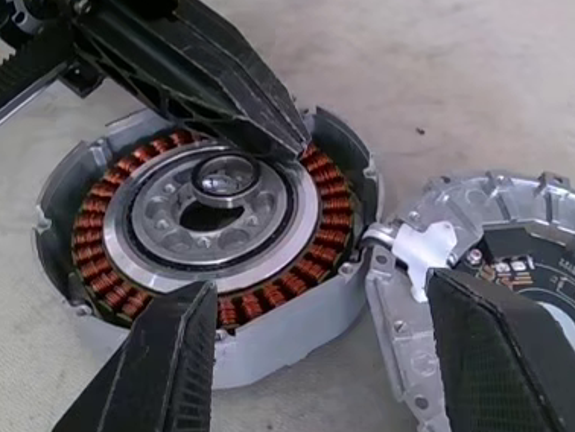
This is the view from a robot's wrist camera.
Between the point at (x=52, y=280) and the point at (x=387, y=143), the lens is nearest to the point at (x=52, y=280).
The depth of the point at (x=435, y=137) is twenty-two centimetres.
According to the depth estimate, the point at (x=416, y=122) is twenty-three centimetres from the camera.
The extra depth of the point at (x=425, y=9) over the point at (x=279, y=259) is thirteen centimetres.
